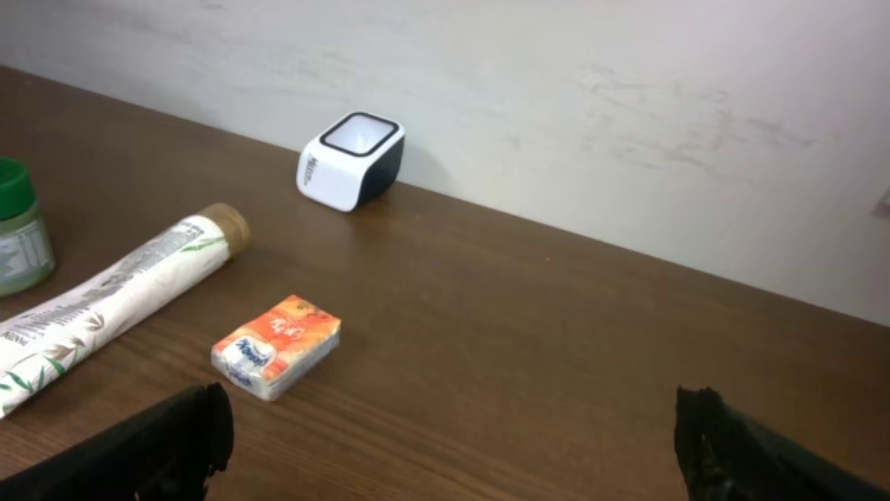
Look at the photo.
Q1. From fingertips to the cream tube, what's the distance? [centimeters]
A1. approx. 29.1 cm

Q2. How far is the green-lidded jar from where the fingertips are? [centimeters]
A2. approx. 37.2 cm

